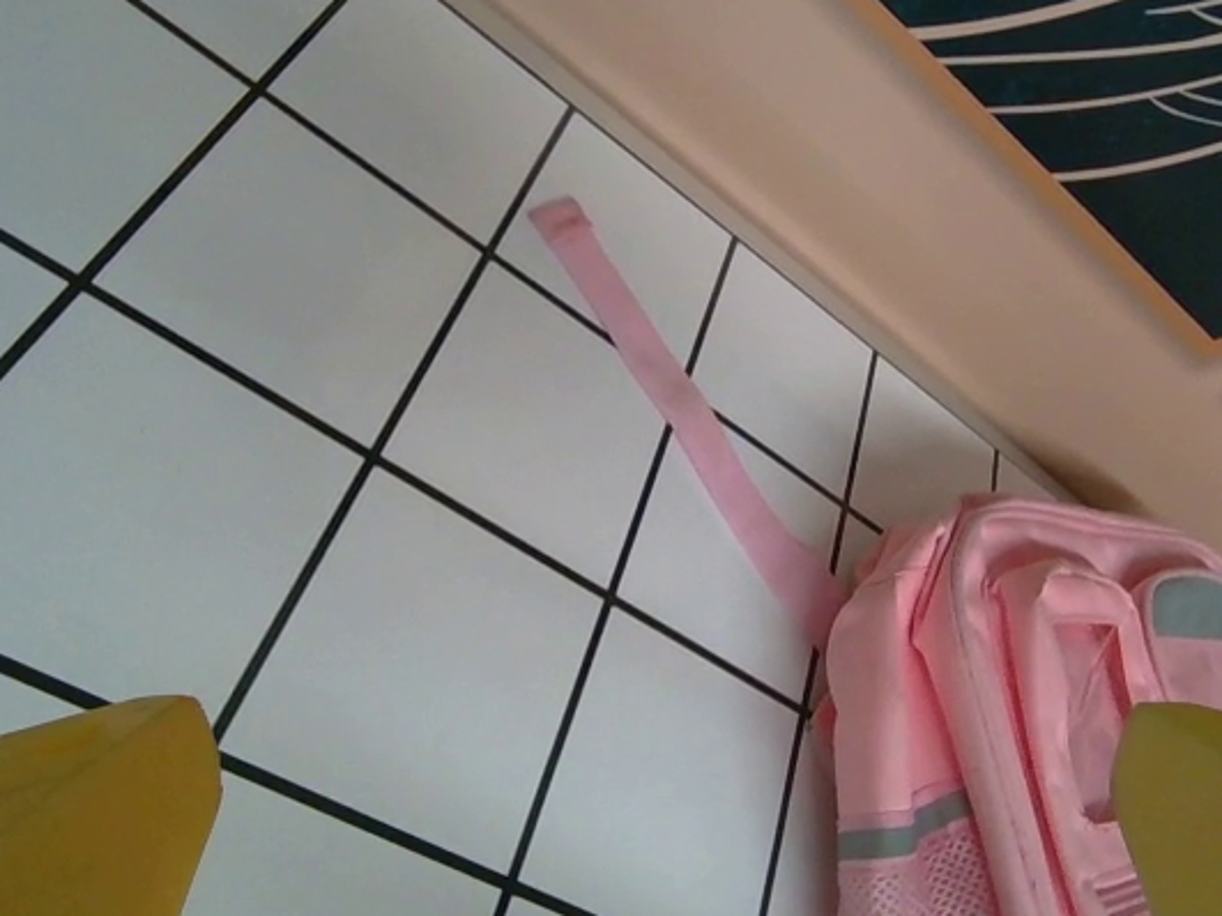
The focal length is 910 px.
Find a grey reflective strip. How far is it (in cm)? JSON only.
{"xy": [877, 841], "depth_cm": 30.9}
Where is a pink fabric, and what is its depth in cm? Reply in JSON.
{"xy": [790, 569], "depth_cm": 39.3}
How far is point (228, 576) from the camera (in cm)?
26.4
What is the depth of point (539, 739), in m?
0.301
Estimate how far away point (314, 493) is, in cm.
28.7
